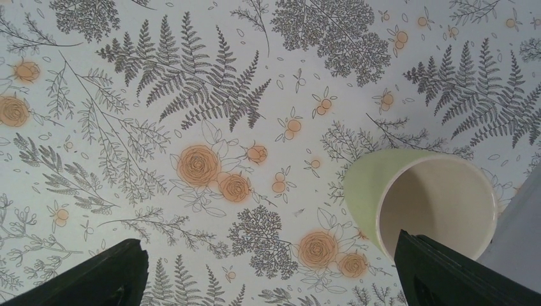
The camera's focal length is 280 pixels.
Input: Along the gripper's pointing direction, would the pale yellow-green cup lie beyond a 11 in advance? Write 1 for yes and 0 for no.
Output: 0
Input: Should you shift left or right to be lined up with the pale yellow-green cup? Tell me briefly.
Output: Pretty sure it's right.
